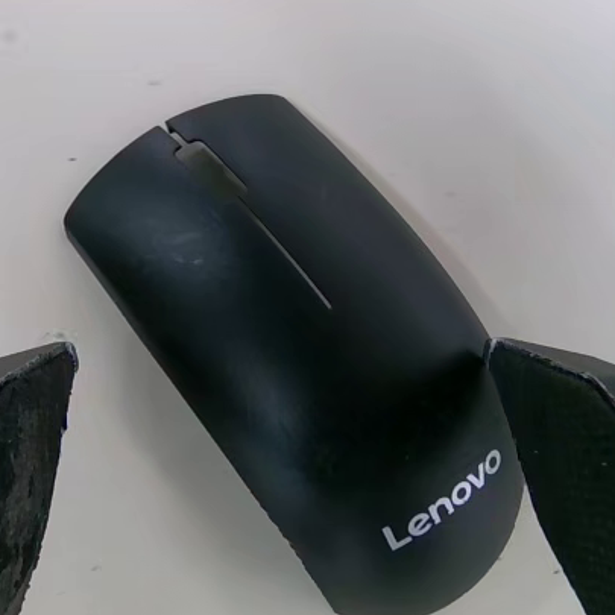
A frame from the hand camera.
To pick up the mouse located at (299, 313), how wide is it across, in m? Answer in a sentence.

The estimated width of the mouse located at (299, 313) is 0.055 metres.

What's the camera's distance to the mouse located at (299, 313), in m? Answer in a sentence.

From the viewpoint of this photo, the mouse located at (299, 313) is 0.103 metres away.

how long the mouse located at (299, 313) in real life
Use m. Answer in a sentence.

A ruler laid along the mouse located at (299, 313) would read about 0.103 metres.

